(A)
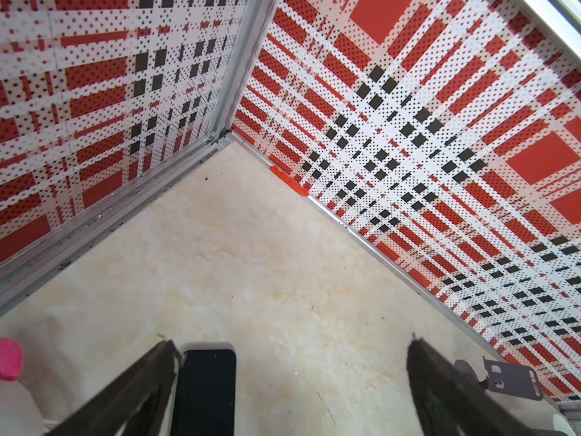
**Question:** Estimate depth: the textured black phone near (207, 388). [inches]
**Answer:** 11.7

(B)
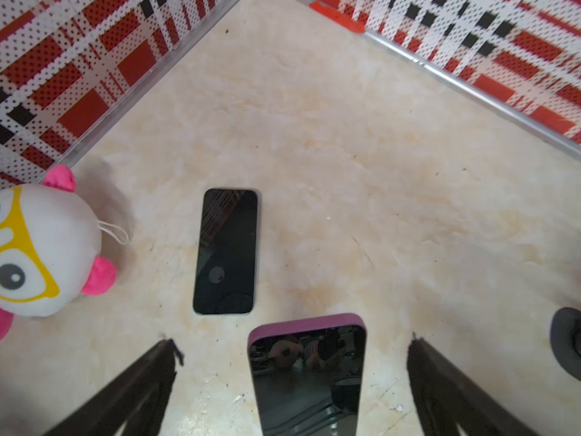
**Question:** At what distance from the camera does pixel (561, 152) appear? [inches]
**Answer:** 16.1

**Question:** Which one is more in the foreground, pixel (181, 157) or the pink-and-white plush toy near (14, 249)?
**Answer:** pink-and-white plush toy near (14, 249)

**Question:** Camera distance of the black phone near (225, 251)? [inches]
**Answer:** 12.0

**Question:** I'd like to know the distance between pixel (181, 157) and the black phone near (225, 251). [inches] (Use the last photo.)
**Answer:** 5.7

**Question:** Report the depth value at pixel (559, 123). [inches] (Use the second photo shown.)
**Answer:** 17.4

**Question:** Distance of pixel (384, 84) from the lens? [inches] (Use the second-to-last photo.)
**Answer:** 17.4

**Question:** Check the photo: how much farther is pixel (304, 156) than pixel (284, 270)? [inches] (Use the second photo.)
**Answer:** 1.9

